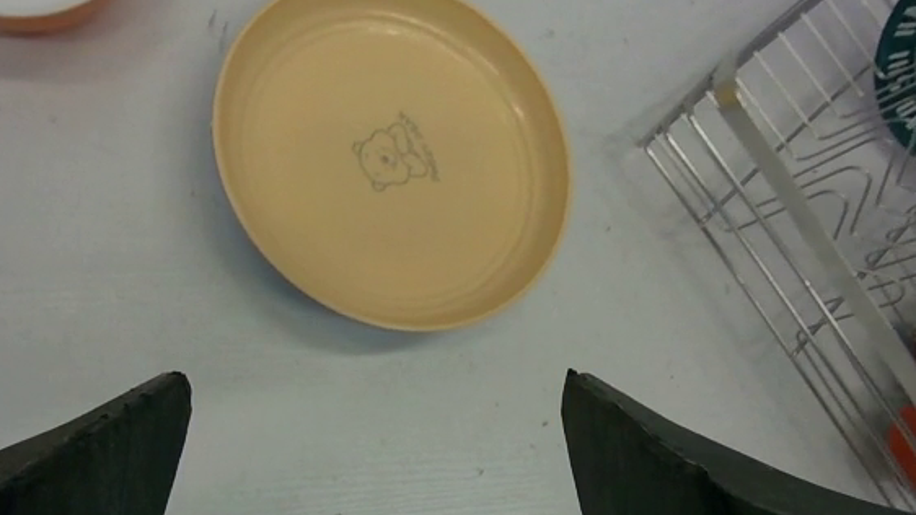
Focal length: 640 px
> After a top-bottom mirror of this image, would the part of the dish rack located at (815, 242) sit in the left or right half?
right
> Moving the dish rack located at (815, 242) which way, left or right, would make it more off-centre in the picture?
right
